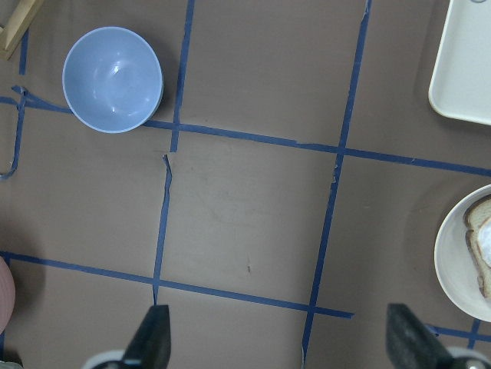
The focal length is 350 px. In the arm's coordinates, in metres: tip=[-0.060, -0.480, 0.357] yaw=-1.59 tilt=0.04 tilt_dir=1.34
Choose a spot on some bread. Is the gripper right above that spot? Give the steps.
Bread: pixel (478, 214)
Where the gripper would land: (267, 200)
Gap right in the picture: about 0.290 m
Gap up in the picture: about -0.018 m
Picture right, in the arm's axes = (cos(yaw), sin(yaw)) = (cos(-1.59), sin(-1.59)) = (-0.019, -1.000)
Picture up, in the arm's axes = (-sin(yaw), cos(yaw)) = (1.000, -0.019)
Move = gap right * picture right + gap up * picture up = 0.290 * (-0.019, -1.000) + (-0.018) * (1.000, -0.019) = (-0.024, -0.290) m
Target = tip + move = (-0.060, -0.480) + (-0.024, -0.290) = (-0.084, -0.770) m
Length of the move = sqrt((-0.024)^2 + (-0.290)^2) = 0.291 m
Lined up (within 0.02 m)? 0.291 >= 0.02, so no
